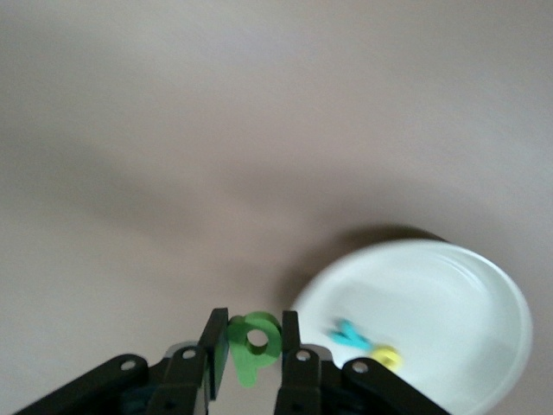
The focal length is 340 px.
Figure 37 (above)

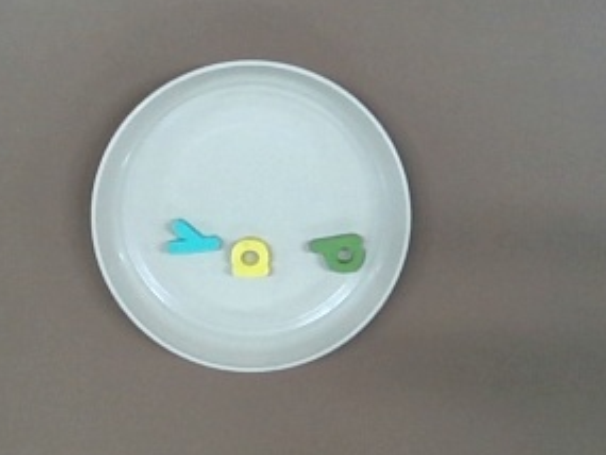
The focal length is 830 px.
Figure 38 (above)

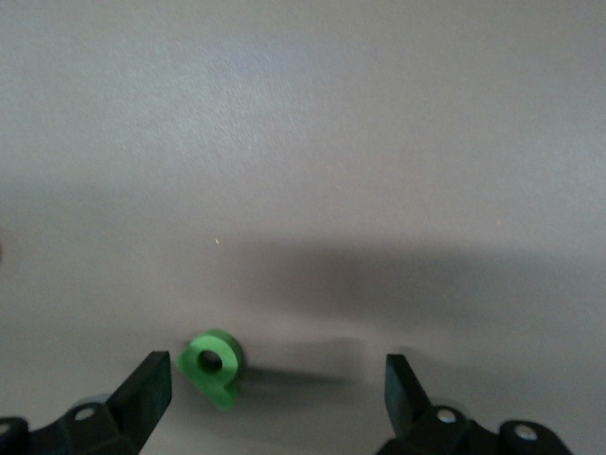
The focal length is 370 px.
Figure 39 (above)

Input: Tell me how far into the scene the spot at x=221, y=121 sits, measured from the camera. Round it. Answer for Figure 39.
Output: It's 6 inches away.
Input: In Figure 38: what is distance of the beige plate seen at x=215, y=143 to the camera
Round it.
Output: Roughly 20 inches.
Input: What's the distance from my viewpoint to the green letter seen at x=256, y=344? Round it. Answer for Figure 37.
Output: It's roughly 6 inches from the lens.
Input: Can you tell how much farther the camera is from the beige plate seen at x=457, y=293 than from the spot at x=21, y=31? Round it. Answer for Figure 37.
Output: The gap is 2 inches.
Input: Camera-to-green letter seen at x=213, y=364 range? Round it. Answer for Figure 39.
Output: It's roughly 7 inches from the lens.
